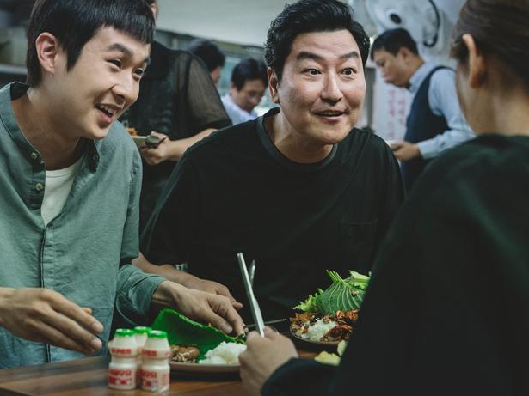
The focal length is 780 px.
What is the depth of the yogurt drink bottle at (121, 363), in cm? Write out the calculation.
Endpoints: (124, 328), (123, 390)
True size ≈ 10.1 cm
Size in the image = √((124 − 123)² + (390 − 328)²) = 62 px
Depth = focal length × true size / size in the image = 780 × 10.1 / 62 = 127.1 cm
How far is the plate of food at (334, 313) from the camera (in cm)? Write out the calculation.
Endpoints: (337, 272), (313, 344)
True size ≈ 16.5 cm
Size in the image = √((337 − 313)² + (344 − 272)²) = 76 px
Depth = focal length × true size / size in the image = 780 × 16.5 / 76 = 169.3 cm
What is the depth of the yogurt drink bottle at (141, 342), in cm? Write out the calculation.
Endpoints: (139, 326), (139, 386)
True size ≈ 10.1 cm
Size in the image = 386 − 326 = 60 px
Depth = focal length × true size / size in the image = 780 × 10.1 / 60 = 131.3 cm
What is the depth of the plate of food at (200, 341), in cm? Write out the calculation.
Endpoints: (151, 326), (238, 358)
True size ≈ 18.0 cm
Size in the image = √((238 − 151)² + (358 − 326)²) = 93 px
Depth = focal length × true size / size in the image = 780 × 18.0 / 93 = 151.0 cm
